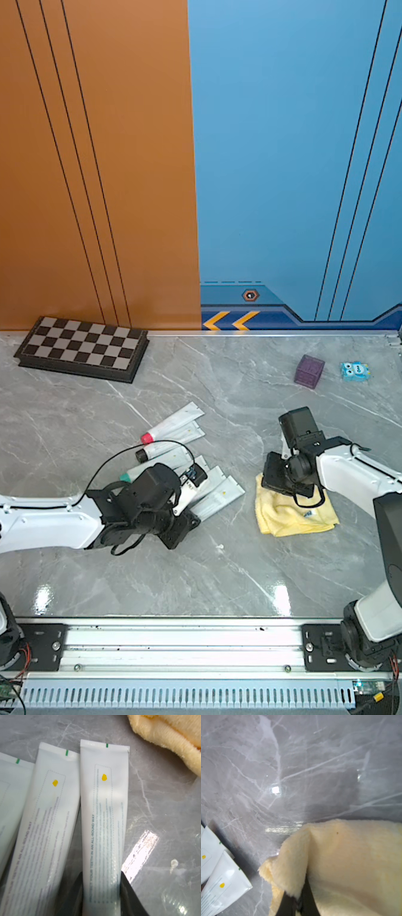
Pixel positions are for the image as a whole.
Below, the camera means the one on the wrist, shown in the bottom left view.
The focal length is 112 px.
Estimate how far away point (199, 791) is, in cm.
13.3
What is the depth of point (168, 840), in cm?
11.7
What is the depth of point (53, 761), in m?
0.12
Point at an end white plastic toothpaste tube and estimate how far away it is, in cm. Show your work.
Position in the image: (104, 819)
Endpoints: (81, 827), (125, 827)
Apparent size = 125 - 81 = 44 px
Actual size ~ 4.0 cm
Distance = focal length * actual size / apparent size = 112 * 4.0 / 44 = 10.2 cm
